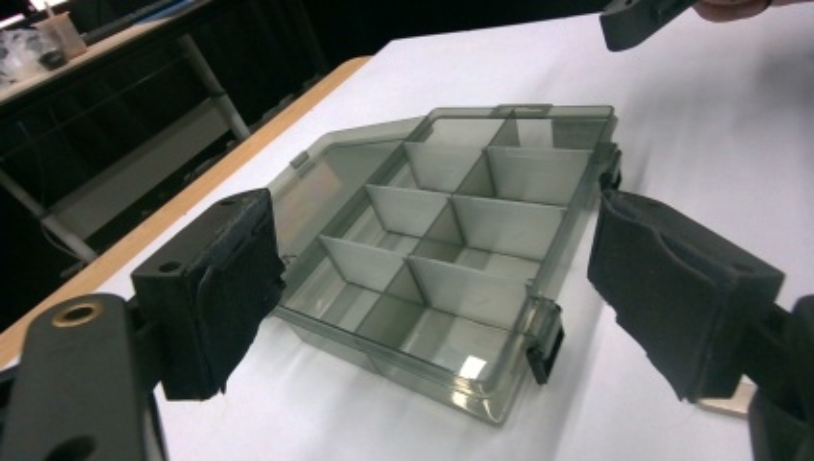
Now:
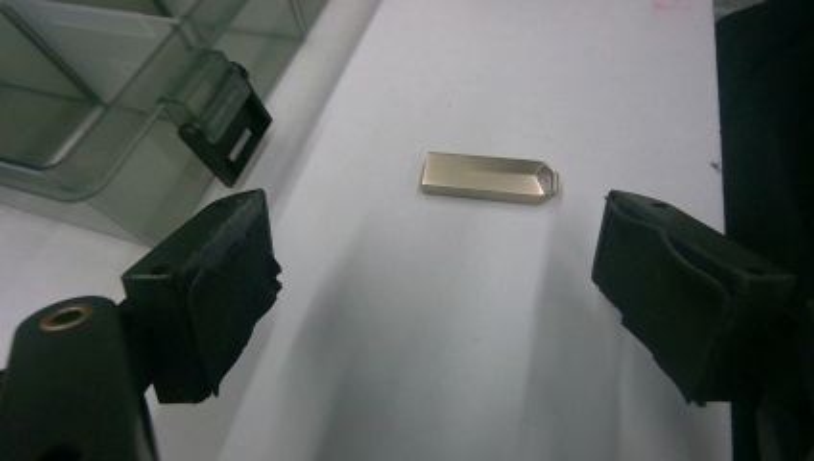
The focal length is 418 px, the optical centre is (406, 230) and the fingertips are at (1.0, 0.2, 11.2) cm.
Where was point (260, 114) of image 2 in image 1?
[561, 333]
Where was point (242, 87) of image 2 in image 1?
[559, 319]
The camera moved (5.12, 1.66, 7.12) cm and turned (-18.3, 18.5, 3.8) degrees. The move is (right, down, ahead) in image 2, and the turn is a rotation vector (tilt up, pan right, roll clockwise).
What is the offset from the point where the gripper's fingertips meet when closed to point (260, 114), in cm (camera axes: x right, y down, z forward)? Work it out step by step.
Match in image 1: (561, 333)
Lens distortion: small
With the camera's turn undone = (561, 333) rotated by (18.3, -18.5, -3.8) degrees = (418, 189)
Parallax in x = 418 - 260 = 158 px
Pixels from centre = 418 - 406 = 12 px
Depth = (focal length · move right - pixels from centre · move ahead) / parallax = (418 · 5.12 - 12 · 7.12) / 158 = (2140.16 - 85.44) / 158 = 2054.72 / 158 = 13.0 cm
Right of the camera = (x - centre x) · depth / focal length = (260 - 406) · 13.0 / 418 = -4.5 cm
Down from the camera = (y - centre y) · depth / focal length = (114 - 230) · 13.0 / 418 = -3.6 cm
From the fingertips = (right, down, depth) - fingertips = (-4.5, -3.6, 13.0) - (1.0, 0.2, 11.2) = (-5.5, -3.8, 1.8) cm
If I closed now, would that point be between the fingertips? no
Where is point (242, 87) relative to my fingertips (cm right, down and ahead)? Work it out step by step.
Match in image 1: (559, 319)
Lens distortion: small
With the camera's turn undone = (559, 319) rotated by (18.3, -18.5, -3.8) degrees = (417, 176)
Parallax in x = 417 - 242 = 175 px
Pixels from centre = 417 - 406 = 11 px
Depth = (focal length · move right - pixels from centre · move ahead) / parallax = (418 · 5.12 - 11 · 7.12) / 175 = (2140.16 - 78.32) / 175 = 2061.84 / 175 = 11.8 cm
Right of the camera = (x - centre x) · depth / focal length = (242 - 406) · 11.8 / 418 = -4.6 cm
Down from the camera = (y - centre y) · depth / focal length = (87 - 230) · 11.8 / 418 = -4.0 cm
From the fingertips = (right, down, depth) - fingertips = (-4.6, -4.0, 11.8) - (1.0, 0.2, 11.2) = (-5.6, -4.2, 0.6) cm
If I closed now, would that point be between the fingertips? no
